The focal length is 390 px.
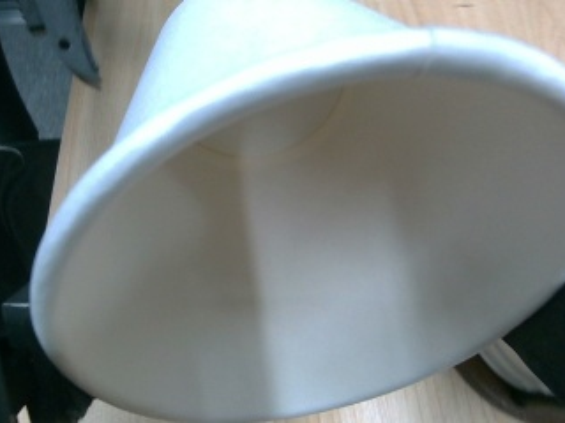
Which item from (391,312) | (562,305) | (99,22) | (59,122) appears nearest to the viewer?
(562,305)

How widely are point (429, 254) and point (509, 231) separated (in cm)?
1.9

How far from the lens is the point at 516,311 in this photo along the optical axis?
0.244 feet

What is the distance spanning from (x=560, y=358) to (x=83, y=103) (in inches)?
10.95

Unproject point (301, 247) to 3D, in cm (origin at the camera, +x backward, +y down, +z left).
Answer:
(-10.1, 0.9, -0.5)

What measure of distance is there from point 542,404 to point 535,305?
123 mm

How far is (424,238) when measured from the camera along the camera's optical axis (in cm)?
8.9

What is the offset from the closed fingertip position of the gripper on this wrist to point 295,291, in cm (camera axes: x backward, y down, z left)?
(1.5, 1.4, 0.4)

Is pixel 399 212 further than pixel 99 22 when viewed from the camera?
No

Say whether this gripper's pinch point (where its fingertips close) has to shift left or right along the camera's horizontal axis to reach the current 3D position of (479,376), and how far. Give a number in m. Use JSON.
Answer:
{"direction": "right", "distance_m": 0.084}

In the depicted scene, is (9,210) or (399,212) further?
(9,210)

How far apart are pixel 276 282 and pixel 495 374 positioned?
0.137m

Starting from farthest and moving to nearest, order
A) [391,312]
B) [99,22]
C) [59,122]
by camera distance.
[59,122]
[99,22]
[391,312]

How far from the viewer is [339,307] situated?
0.095 meters

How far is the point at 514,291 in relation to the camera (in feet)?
0.243

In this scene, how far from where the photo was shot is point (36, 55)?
41.27 inches

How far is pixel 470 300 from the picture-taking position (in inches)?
3.21

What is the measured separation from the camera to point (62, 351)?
0.182ft

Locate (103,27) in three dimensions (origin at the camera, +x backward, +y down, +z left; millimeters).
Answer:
(-284, -139, 135)

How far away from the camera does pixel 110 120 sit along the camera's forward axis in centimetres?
24.7

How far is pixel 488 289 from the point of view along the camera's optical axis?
0.078 metres

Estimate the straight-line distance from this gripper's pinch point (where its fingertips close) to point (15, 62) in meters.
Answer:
1.250

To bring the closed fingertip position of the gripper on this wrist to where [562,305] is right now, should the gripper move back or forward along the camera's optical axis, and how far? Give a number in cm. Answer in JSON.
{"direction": "back", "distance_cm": 4.5}

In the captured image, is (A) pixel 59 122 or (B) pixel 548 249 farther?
(A) pixel 59 122

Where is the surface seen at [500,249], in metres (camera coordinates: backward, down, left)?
(-0.076, 0.007, -0.043)

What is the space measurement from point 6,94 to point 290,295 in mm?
449
